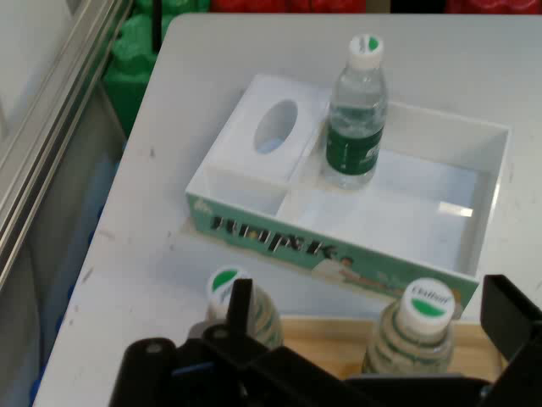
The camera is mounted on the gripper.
Q: camera to the spot at (272, 141) longer than camera to the spot at (69, 290)? Answer in JSON.
A: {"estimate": false}
Q: closer one? the spot at (491, 254) / the spot at (266, 42)
Answer in JSON.
A: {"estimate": "spot at (491, 254)"}
Q: camera to the spot at (179, 237) distance pls
Report lengths in cm. Answer in JSON.
A: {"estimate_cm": 60.0}
Q: Looking at this photo, what's the depth of the spot at (394, 135)? Report lengths in cm. Answer in JSON.
A: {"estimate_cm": 62.1}
